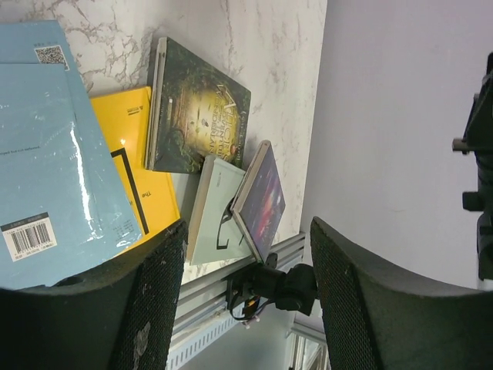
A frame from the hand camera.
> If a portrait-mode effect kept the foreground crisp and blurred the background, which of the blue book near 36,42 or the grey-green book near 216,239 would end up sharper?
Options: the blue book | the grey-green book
the blue book
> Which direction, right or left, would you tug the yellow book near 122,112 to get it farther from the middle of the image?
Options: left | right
left
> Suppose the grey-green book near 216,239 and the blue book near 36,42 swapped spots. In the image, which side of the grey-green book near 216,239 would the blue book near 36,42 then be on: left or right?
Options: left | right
right
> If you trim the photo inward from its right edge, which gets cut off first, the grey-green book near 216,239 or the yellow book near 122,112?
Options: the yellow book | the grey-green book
the grey-green book
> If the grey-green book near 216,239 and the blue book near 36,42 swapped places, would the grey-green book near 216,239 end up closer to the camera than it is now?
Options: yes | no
yes
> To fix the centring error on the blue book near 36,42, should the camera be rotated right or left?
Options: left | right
left
